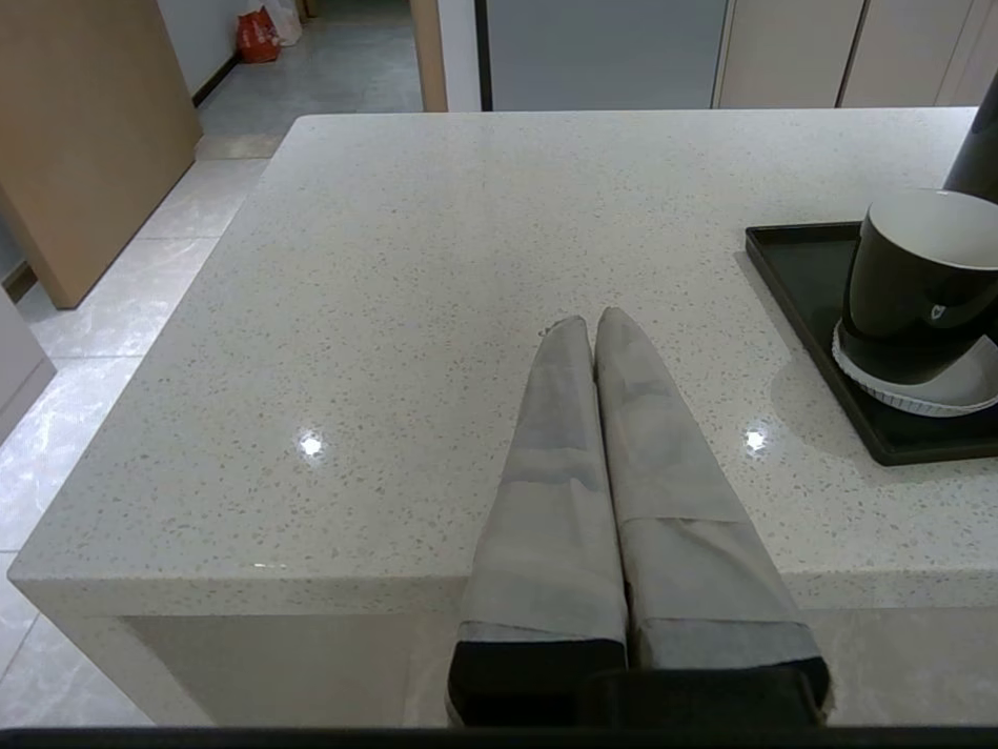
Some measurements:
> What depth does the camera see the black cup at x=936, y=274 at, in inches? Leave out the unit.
14.3
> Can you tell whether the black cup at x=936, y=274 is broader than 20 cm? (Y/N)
N
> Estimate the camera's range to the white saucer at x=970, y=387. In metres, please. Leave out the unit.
0.420
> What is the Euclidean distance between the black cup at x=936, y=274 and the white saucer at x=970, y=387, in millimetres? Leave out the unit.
100
